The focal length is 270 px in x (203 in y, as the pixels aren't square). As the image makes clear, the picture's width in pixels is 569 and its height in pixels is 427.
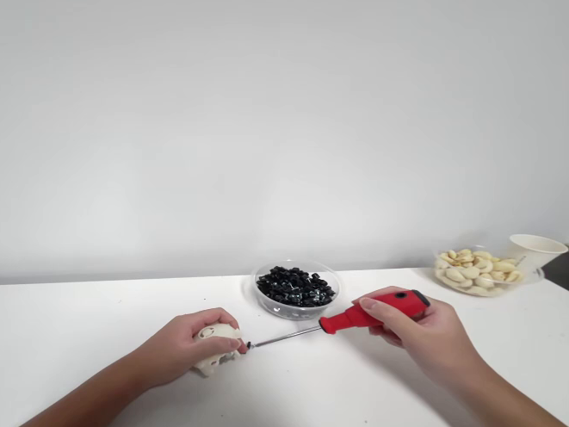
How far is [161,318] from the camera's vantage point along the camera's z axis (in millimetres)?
376

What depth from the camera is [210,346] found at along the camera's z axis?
259 millimetres

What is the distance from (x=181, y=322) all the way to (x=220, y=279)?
17.6cm

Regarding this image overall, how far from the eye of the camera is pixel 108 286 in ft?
1.391

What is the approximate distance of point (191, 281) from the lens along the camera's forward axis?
0.462m

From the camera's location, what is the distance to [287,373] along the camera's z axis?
32.1 cm

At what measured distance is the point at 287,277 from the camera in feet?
1.483

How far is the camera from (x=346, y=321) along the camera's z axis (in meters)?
0.319

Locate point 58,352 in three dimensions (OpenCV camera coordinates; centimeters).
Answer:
(-30.6, 25.4, 29.0)

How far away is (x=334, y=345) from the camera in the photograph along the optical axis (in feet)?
1.225

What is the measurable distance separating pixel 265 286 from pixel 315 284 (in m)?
0.079

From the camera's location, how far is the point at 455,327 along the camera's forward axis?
0.305 m

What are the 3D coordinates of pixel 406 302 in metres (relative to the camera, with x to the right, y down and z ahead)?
(0.122, 0.123, 0.305)

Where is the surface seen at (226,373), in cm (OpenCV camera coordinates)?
(-6.9, 26.3, 30.3)

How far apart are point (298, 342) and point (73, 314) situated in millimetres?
354
